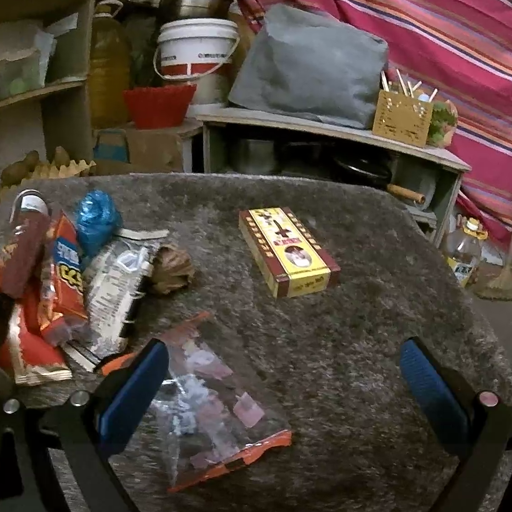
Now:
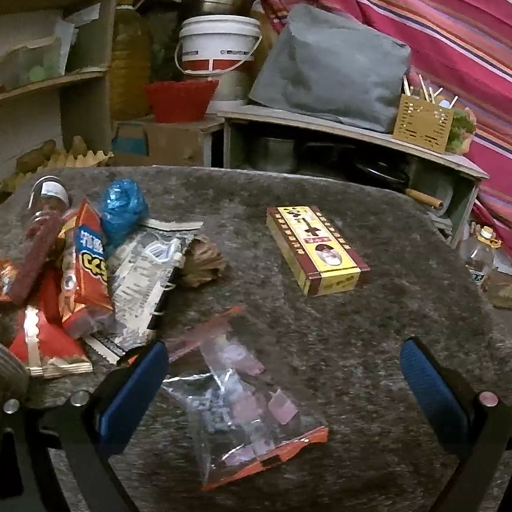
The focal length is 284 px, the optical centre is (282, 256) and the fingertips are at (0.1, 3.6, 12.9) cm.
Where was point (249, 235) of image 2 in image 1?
[222, 240]
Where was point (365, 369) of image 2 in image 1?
[335, 371]
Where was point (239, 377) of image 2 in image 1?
[204, 382]
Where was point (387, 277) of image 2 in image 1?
[362, 276]
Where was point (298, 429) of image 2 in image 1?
[263, 432]
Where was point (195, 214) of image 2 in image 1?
[170, 221]
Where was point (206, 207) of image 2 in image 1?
[181, 214]
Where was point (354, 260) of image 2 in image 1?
[324, 260]
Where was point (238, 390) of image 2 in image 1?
[204, 395]
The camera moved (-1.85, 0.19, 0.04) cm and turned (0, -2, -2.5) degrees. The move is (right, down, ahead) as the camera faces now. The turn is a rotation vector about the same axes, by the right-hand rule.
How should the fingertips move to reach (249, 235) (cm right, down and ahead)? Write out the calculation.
Same point in image 1: (222, 240)
Lens distortion: too large to triangulate
Estimated depth ≈ 29.9 cm
Right of the camera = (x - centre x) * depth / focal length = (249 - 282) * 29.9 / 284 = -3.5 cm
Down from the camera = (y - centre y) * depth / focal length = (235 - 256) * 29.9 / 284 = -2.2 cm
From the fingertips = (right, down, depth) - fingertips = (-3.5, -2.2, 29.9) - (0.1, 3.6, 12.9) = (-3.6, -5.8, 17.0) cm
Is that point where the fingertips would close? no
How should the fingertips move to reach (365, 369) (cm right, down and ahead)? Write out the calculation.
Same point in image 1: (335, 371)
Lens distortion: too large to triangulate
Estimated depth ≈ 17.6 cm
Right of the camera ≈ 5.6 cm
Down from the camera ≈ 7.7 cm
From the fingertips = (right, down, depth) - fingertips = (5.6, 7.7, 17.6) - (0.1, 3.6, 12.9) = (5.5, 4.1, 4.7) cm
Is that point where the fingertips would close? no
